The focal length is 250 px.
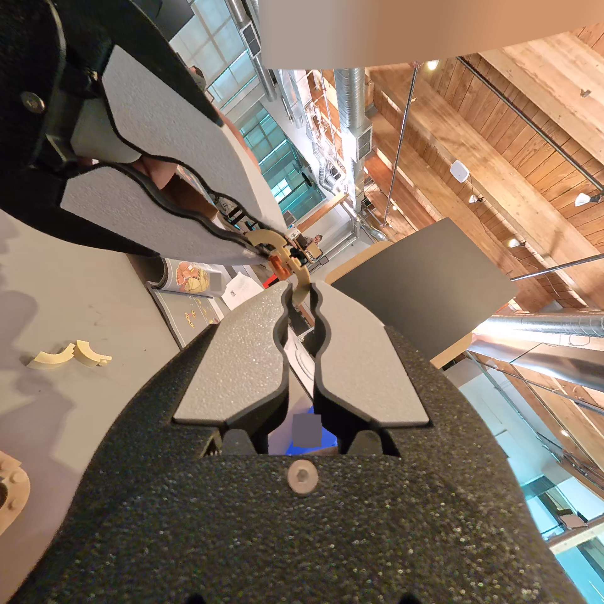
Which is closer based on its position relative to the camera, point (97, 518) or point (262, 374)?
point (97, 518)

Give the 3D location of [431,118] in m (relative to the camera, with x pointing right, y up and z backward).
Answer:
(1.661, 2.355, -3.251)

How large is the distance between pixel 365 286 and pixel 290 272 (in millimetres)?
543

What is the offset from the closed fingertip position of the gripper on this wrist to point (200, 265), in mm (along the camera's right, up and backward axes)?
(-146, 42, -220)

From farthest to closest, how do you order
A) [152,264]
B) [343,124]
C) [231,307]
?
[343,124], [231,307], [152,264]

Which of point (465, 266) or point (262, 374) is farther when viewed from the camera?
point (465, 266)

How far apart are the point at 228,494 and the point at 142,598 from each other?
16 millimetres

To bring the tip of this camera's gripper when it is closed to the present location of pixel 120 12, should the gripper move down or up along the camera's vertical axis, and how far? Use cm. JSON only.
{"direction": "up", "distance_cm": 8.9}

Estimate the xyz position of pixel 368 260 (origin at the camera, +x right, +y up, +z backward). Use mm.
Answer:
(177, 109, -674)

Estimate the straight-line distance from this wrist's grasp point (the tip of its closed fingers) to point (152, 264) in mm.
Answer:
285

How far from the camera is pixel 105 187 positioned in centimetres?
10.7

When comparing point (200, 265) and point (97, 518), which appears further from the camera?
point (200, 265)

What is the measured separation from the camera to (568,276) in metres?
2.855

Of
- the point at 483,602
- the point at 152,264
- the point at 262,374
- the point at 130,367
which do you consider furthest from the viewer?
the point at 152,264

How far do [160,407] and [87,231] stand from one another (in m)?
0.096

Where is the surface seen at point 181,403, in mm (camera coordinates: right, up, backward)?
(-32, -27, -67)

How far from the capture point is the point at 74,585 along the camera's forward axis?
0.037 metres

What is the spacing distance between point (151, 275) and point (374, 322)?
1.049 feet

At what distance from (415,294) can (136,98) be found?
0.649m

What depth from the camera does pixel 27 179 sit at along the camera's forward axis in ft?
0.329

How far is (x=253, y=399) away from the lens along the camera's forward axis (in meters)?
0.068

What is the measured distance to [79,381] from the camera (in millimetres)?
178

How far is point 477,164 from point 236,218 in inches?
126.24

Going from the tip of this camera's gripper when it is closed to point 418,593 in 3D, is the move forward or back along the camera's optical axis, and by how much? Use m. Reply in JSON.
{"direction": "back", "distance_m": 0.107}

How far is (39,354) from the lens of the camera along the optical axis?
161mm

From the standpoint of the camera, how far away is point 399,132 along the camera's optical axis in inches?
175.17

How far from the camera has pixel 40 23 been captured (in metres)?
0.081
